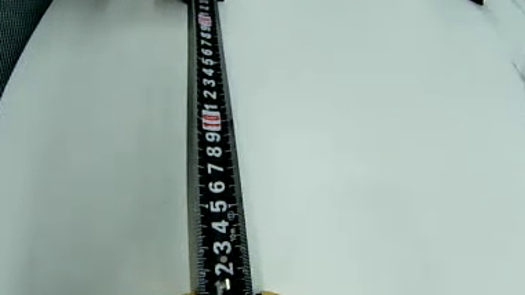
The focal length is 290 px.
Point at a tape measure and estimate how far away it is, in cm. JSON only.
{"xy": [222, 287], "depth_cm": 11.1}
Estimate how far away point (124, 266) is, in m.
0.131
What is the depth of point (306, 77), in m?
0.192
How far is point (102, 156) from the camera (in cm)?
16.0
